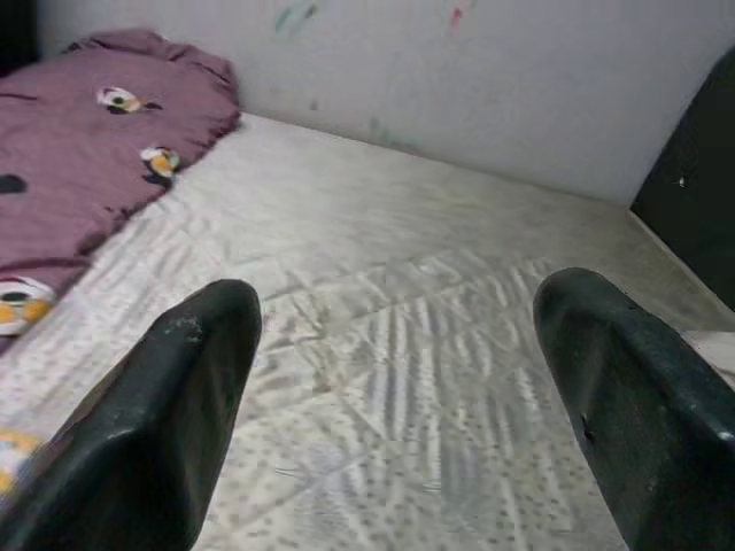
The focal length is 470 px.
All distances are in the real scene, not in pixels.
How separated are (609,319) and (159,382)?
6.9cm

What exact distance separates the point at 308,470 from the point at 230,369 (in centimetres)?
43.8

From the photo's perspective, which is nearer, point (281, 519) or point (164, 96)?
point (281, 519)

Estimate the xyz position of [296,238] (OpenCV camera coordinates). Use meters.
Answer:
(-0.133, -0.066, 0.850)

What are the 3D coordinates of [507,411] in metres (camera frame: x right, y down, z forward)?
(0.180, 0.180, 0.617)

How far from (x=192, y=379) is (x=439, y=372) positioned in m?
0.60

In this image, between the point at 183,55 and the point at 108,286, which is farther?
the point at 183,55

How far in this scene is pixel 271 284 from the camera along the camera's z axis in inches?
28.52

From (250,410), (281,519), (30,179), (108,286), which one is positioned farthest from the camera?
(30,179)

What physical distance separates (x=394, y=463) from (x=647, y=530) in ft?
1.56

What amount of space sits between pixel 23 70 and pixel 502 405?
123.5cm

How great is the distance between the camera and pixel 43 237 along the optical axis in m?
0.65

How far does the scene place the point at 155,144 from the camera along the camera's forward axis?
37.64 inches

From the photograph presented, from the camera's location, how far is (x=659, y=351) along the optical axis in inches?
2.66

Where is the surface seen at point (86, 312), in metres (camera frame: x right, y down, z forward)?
(-0.358, 0.048, 0.591)

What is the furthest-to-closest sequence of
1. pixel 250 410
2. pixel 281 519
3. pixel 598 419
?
pixel 250 410, pixel 281 519, pixel 598 419

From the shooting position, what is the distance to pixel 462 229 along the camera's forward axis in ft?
3.43

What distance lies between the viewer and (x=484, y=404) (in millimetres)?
617

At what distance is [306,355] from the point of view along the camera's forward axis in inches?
24.22

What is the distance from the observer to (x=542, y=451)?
576 mm

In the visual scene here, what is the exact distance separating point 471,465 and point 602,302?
50.5 cm

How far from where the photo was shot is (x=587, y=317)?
0.08 m
